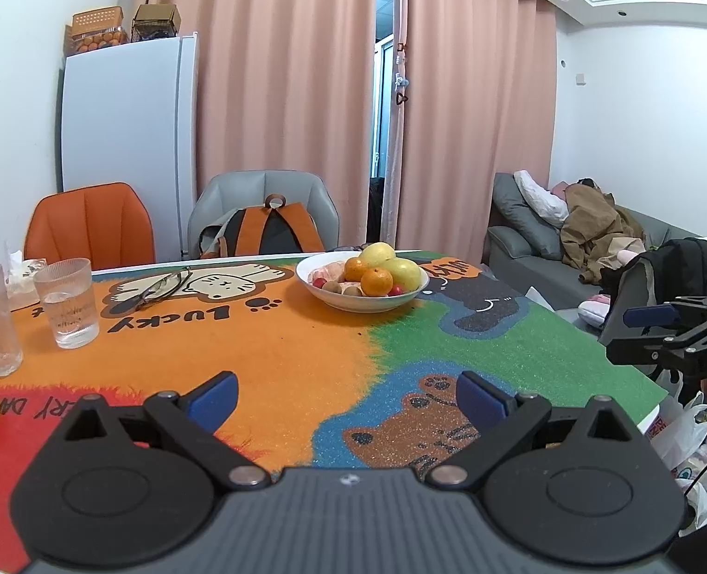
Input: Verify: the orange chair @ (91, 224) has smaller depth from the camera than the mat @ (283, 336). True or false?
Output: False.
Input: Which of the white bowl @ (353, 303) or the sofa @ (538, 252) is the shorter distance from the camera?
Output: The white bowl.
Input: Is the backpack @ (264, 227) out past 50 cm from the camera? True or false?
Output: True.
